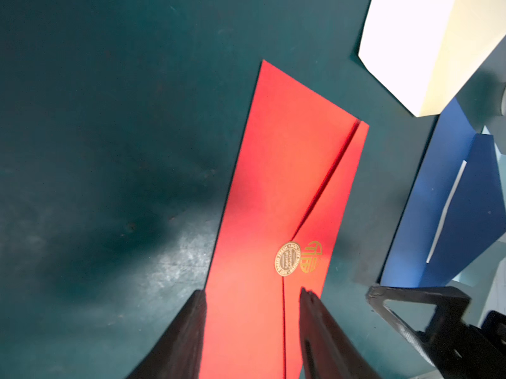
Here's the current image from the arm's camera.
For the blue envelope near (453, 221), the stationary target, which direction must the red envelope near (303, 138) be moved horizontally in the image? Right.
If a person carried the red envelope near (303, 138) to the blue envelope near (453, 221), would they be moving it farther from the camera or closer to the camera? Farther.
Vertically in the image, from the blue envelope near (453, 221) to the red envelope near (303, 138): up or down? Up.
